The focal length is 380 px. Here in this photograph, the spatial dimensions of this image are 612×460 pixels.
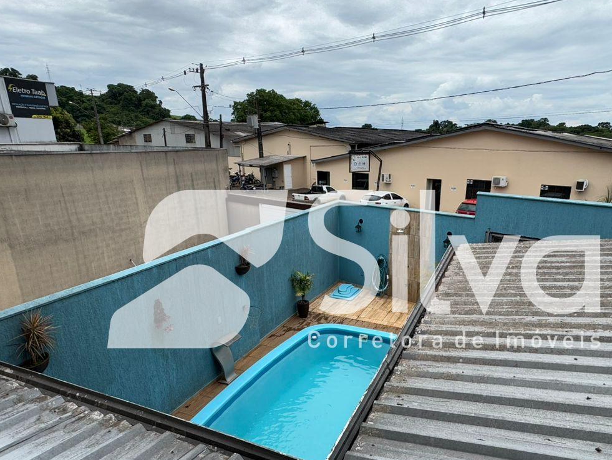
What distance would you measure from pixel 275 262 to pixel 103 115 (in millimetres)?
45481

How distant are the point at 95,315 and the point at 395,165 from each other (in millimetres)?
14924

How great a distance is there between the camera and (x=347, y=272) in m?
11.0

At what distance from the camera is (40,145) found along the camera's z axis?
14084 mm

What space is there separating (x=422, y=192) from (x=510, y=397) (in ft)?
51.1

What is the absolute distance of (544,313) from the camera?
9.77 feet

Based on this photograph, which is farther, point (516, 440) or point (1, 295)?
point (1, 295)

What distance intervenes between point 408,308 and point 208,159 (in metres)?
7.98

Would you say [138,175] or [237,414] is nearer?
[237,414]

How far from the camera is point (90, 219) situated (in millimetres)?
9271

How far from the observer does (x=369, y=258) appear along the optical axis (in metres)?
10.5

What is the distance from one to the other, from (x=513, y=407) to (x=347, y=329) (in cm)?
643

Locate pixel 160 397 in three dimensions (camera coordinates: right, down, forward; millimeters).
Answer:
(-2160, 2575, 5859)

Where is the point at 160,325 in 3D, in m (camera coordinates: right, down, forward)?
(-2.09, 1.44, 5.79)

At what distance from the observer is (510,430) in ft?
5.70

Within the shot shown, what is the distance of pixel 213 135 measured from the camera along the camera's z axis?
31966 mm

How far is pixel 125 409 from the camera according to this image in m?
2.24

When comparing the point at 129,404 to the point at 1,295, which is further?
the point at 1,295

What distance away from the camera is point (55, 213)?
8.55m

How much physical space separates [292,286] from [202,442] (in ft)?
23.5

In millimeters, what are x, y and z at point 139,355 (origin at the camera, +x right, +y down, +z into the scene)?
(-2297, 1814, 5540)

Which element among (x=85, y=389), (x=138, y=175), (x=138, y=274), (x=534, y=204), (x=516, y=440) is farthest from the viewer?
(x=138, y=175)

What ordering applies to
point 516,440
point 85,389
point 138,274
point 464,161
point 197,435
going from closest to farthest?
point 516,440, point 197,435, point 85,389, point 138,274, point 464,161
